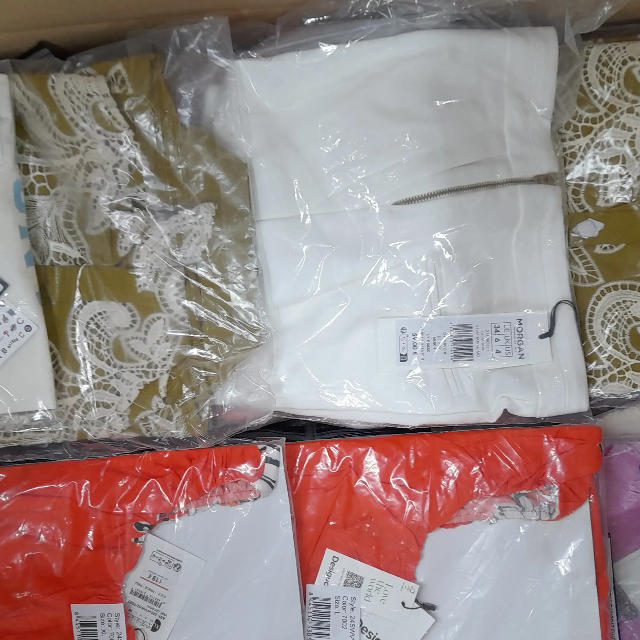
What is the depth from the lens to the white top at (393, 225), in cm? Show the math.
Edges: (415, 30), (415, 425)
Physical size parallel to the image plane: about 26.6 cm
Size in the image = 425 - 30 = 395 px
Focal length: about 860 px
Distance = focal length * physical size / size in the image = 860 * 26.6 / 395 = 57.9 cm
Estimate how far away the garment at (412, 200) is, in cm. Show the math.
Edges: (416, 30), (416, 424)
Physical size parallel to the image plane: about 26.5 cm
Size in the image = 424 - 30 = 394 px
Distance = focal length * physical size / size in the image = 860 * 26.5 / 394 = 57.8 cm
